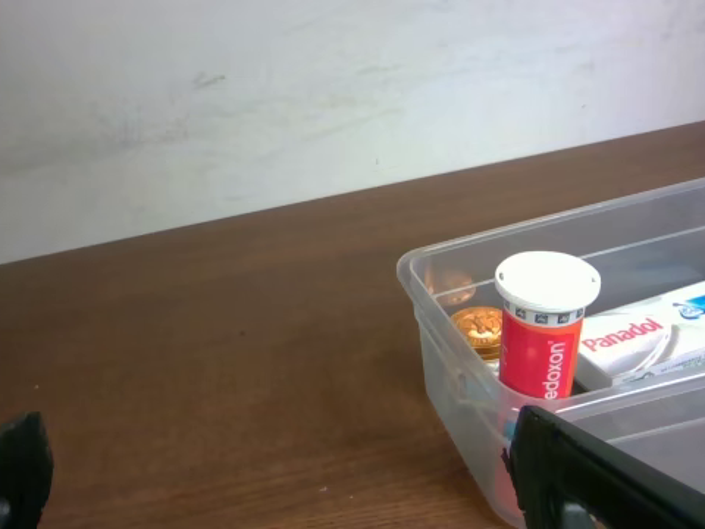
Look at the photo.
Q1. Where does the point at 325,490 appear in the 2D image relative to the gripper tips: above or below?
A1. Below

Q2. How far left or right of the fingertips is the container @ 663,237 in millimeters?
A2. right by 242

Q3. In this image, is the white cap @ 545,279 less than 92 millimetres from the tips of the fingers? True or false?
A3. False

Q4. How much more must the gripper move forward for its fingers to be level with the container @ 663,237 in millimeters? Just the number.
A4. 208

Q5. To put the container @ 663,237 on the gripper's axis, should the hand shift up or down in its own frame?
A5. down

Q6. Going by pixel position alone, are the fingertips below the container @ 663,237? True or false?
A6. True

